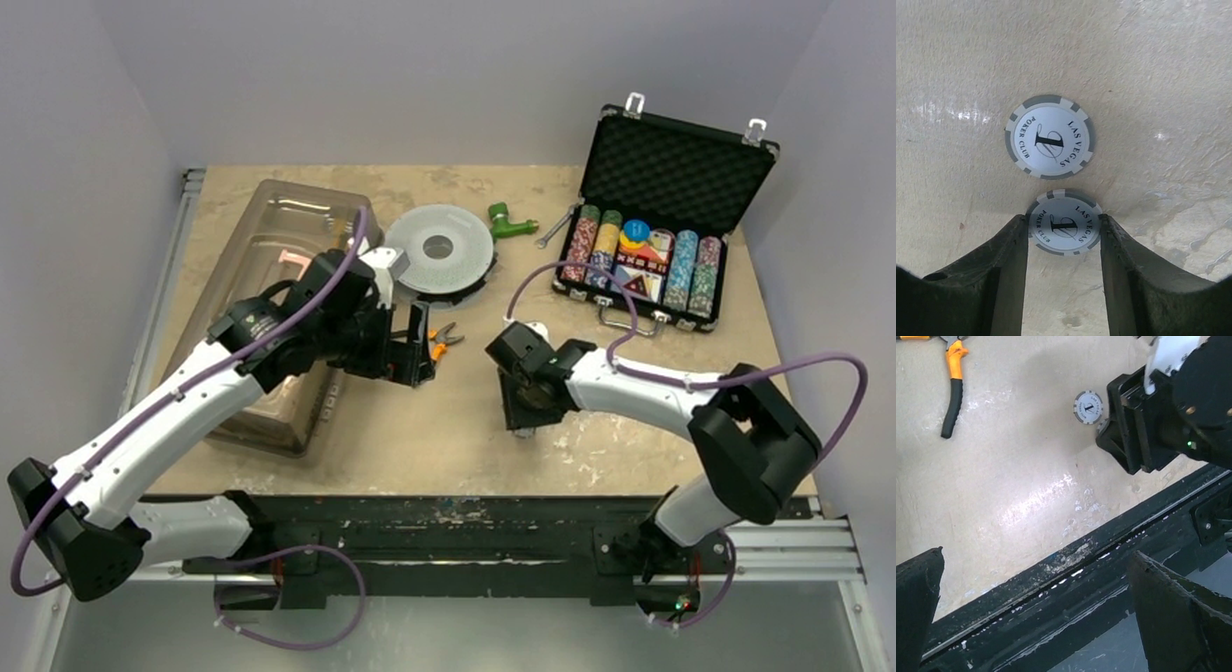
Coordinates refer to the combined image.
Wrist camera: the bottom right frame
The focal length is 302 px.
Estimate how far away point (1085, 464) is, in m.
0.38
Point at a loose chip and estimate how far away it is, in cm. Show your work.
Position in the image: (1088, 407)
Edge pixels: (1088, 391), (1088, 424)
Size in pixels = 424 - 391 = 33 px
True size ≈ 4.0 cm
Distance from the camera = focal length * true size / size in pixels = 302 * 4.0 / 33 = 36.6 cm
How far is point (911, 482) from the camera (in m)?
0.31
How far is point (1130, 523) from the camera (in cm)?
43.0
